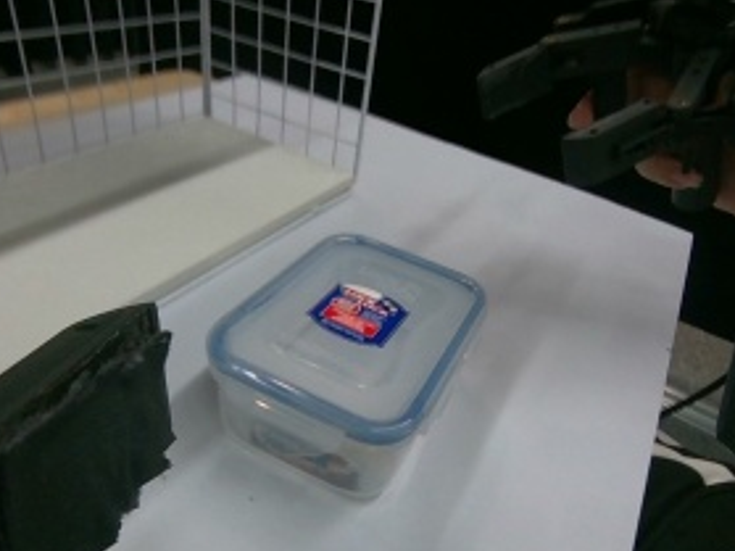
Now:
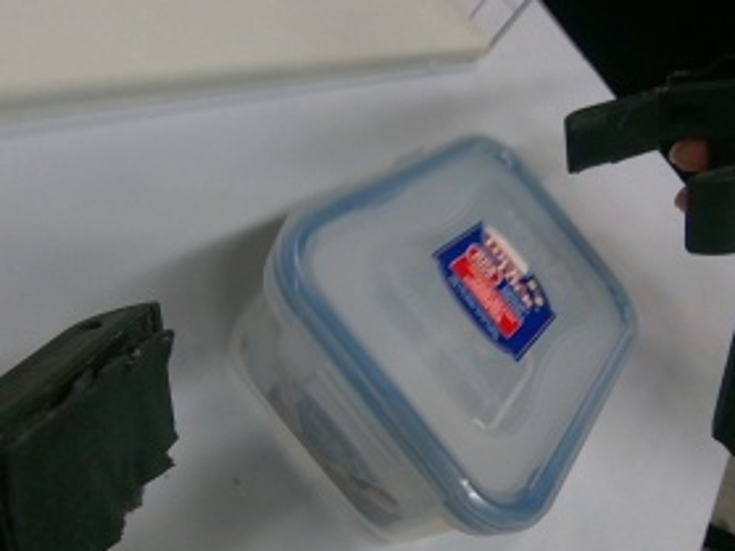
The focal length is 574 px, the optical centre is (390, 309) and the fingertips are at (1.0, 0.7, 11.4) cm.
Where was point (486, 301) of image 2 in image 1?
[351, 324]
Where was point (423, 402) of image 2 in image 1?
[318, 388]
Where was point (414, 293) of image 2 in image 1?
[299, 338]
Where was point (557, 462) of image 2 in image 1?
[430, 389]
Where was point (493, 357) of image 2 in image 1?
[363, 351]
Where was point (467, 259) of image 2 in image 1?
[333, 306]
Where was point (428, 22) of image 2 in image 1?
[303, 182]
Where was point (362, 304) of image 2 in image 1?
[266, 355]
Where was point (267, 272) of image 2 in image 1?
[208, 363]
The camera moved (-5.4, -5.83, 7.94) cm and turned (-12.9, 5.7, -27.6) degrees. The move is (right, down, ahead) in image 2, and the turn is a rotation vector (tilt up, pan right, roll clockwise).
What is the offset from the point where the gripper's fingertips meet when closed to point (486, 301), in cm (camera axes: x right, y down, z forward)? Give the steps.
Match in image 1: (351, 324)
Lens distortion: small
With the camera's turn undone = (351, 324) rotated by (12.9, -5.7, 27.6) degrees = (322, 163)
Disparity in x = 322 - 486 = -164 px
Pixels from centre = 322 - 390 = -68 px
Depth = (focal length * move right - pixels from centre * move ahead) / disparity = (574 * (-5.4) - (-68) * 7.94) / (-164) = (-3099.6 - (-539.92)) / (-164) = -2559.68 / (-164) = 15.6 cm
Right of the camera = (x - centre x) * depth / focal length = (486 - 390) * 15.6 / 574 = 2.6 cm
Down from the camera = (y - centre y) * depth / focal length = (301 - 309) * 15.6 / 574 = -0.2 cm
From the fingertips = (right, down, depth) - fingertips = (2.6, -0.2, 15.6) - (1.0, 0.7, 11.4) = (1.6, -0.9, 4.2) cm
Between the fingers? no
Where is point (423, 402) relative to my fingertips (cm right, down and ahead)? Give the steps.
Match in image 1: (318, 388)
Lens distortion: small
With the camera's turn undone = (318, 388) rotated by (12.9, -5.7, 27.6) degrees = (263, 206)
Disparity in y = 206 - 402 = -196 px
Pixels from centre = 206 - 309 = -103 px
Depth = (focal length * move down - pixels from centre * move ahead) / disparity = (574 * (-5.83) - (-103) * 7.94) / (-196) = (-3346.42 - (-817.82)) / (-196) = -2528.6 / (-196) = 12.9 cm
Right of the camera = (x - centre x) * depth / focal length = (423 - 390) * 12.9 / 574 = 0.7 cm
Down from the camera = (y - centre y) * depth / focal length = (402 - 309) * 12.9 / 574 = 2.1 cm
From the fingertips = (right, down, depth) - fingertips = (0.7, 2.1, 12.9) - (1.0, 0.7, 11.4) = (-0.3, 1.4, 1.5) cm
Between the fingers? maybe
